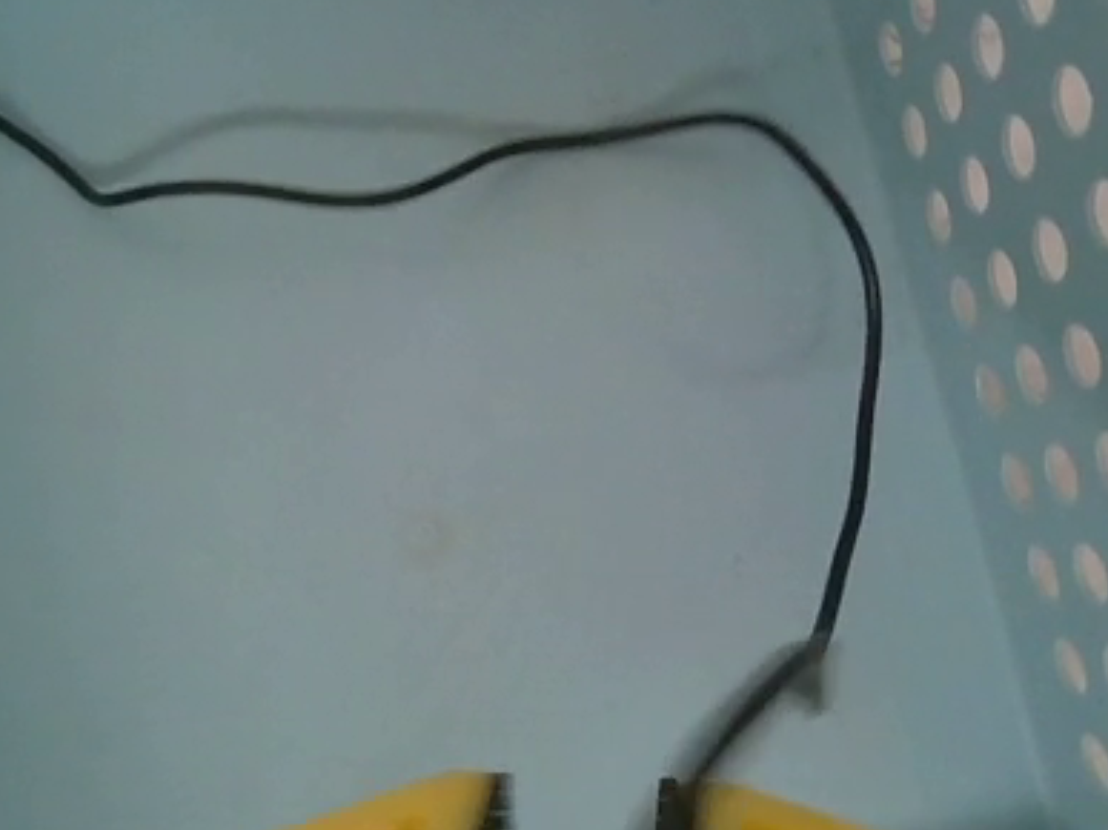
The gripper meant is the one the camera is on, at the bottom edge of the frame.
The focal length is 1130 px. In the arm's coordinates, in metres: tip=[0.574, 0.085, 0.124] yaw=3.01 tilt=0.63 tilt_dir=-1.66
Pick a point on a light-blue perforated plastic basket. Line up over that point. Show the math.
Light-blue perforated plastic basket: pixel (107, 545)
Spot straight below the gripper: (608, 710)
Offset right in the picture: about -0.091 m
Offset up in the picture: about 0.028 m
Picture right, in the arm's axes = (cos(yaw), sin(yaw)) = (cos(3.01), sin(3.01)) = (-0.991, 0.131)
Picture up, in the arm's axes = (-sin(yaw), cos(yaw)) = (-0.131, -0.991)
Move = offset right * picture right + offset up * picture up = -0.091 * (-0.991, 0.131) + 0.028 * (-0.131, -0.991) = (0.087, -0.040) m
Target = tip + move = (0.574, 0.085) + (0.087, -0.040) = (0.661, 0.045) m
Length of the move = sqrt(0.087^2 + (-0.040)^2) = 0.096 m
Lined up already (within 0.02 m)? 0.096 >= 0.02, so no
